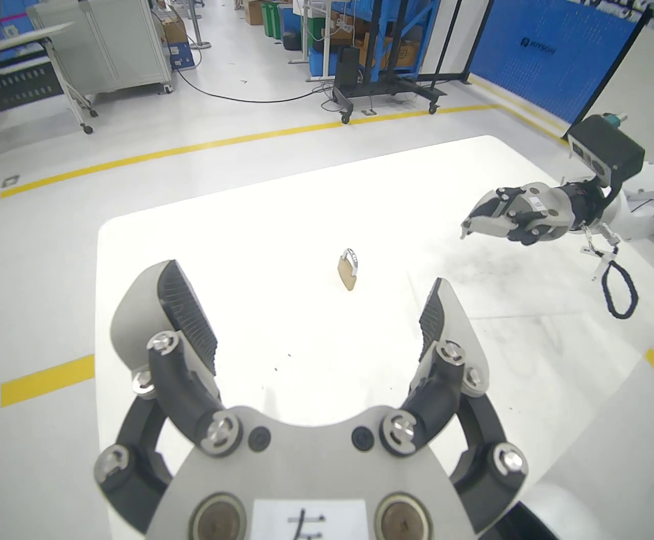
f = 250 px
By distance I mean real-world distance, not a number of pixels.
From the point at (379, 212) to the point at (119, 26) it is 316.3 centimeters.
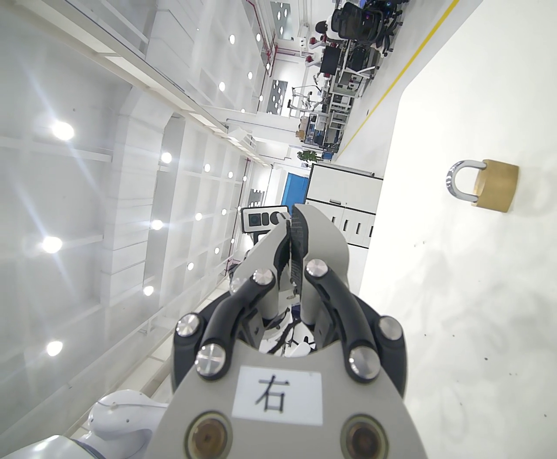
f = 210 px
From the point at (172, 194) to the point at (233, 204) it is 237.0 centimeters.
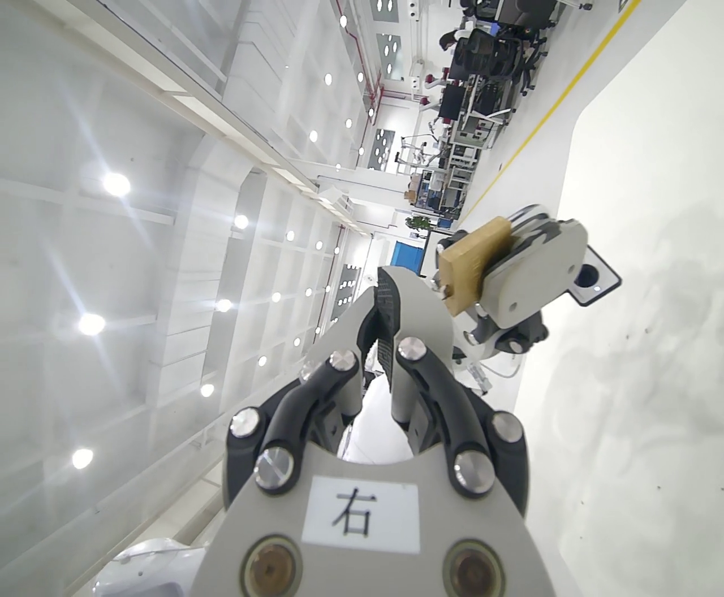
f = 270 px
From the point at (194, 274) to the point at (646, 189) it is 390.6 centimeters.
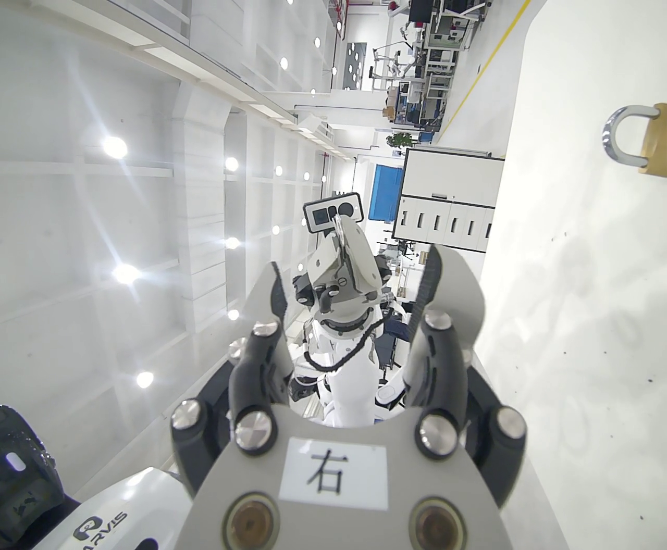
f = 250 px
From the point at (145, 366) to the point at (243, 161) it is 331.4 centimeters.
